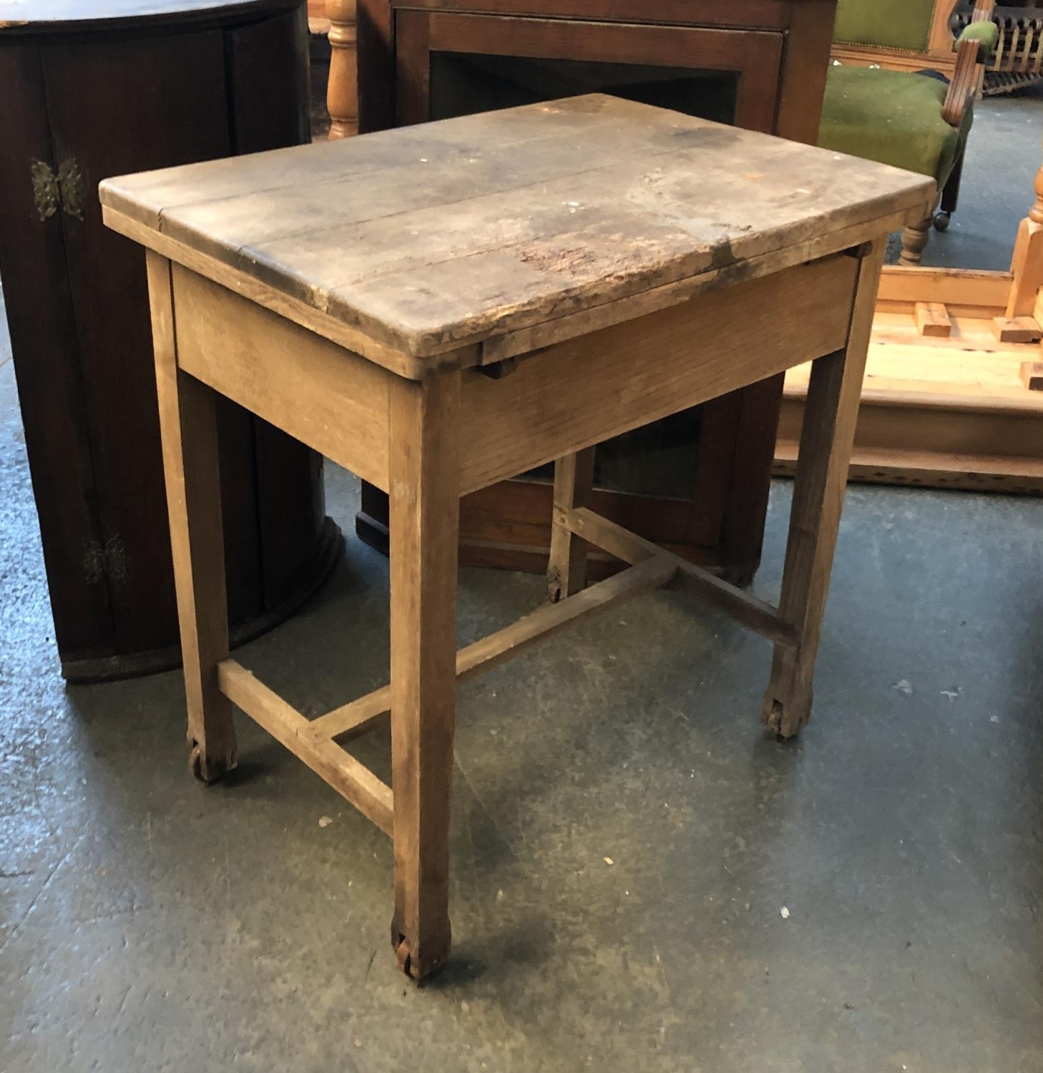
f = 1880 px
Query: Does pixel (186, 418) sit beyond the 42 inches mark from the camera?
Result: yes
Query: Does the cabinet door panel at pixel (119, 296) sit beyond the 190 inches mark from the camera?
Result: no
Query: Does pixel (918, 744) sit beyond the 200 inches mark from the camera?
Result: no
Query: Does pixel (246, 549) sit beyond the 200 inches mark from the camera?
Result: no
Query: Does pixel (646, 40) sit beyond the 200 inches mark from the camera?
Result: no
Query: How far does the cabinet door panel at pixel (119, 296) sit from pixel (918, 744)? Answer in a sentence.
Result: The direct distance between pixel (918, 744) and the cabinet door panel at pixel (119, 296) works out to 1.364 metres.
